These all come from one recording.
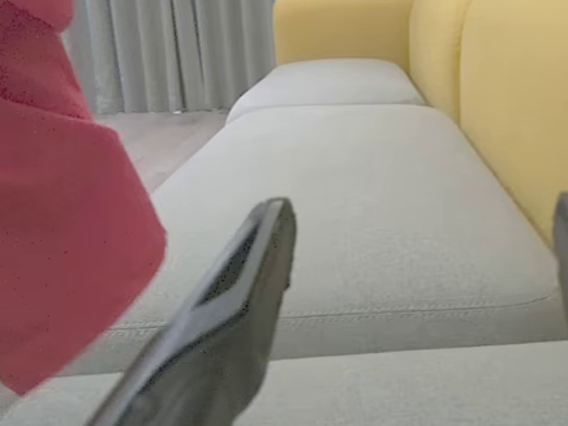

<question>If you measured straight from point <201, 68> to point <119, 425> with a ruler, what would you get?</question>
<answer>12.4 ft</answer>
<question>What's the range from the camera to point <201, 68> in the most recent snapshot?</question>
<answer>12.3 ft</answer>
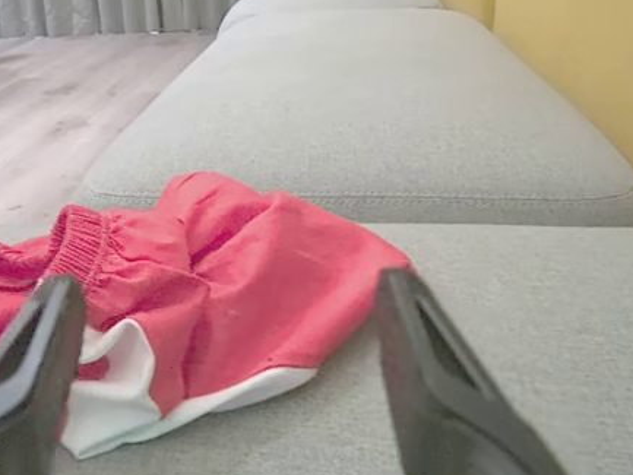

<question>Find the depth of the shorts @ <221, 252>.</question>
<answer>1.1 ft</answer>
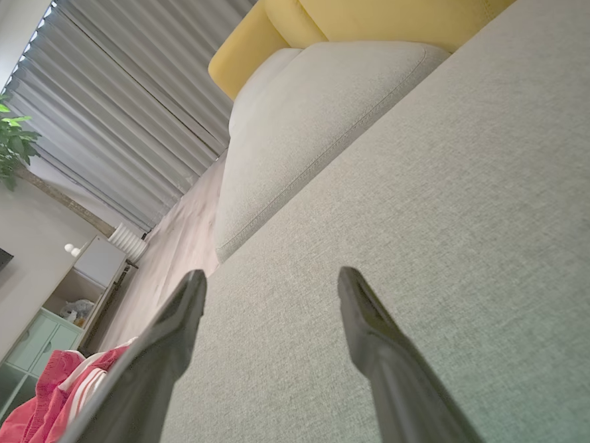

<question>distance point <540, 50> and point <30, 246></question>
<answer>11.3 ft</answer>
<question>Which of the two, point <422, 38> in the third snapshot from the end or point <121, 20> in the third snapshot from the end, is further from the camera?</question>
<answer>point <121, 20> in the third snapshot from the end</answer>
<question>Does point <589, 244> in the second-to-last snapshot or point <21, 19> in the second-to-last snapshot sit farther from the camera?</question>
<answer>point <21, 19> in the second-to-last snapshot</answer>
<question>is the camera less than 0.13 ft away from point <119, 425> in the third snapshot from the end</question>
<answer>no</answer>
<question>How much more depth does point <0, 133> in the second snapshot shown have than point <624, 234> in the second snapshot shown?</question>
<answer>5.1 ft</answer>
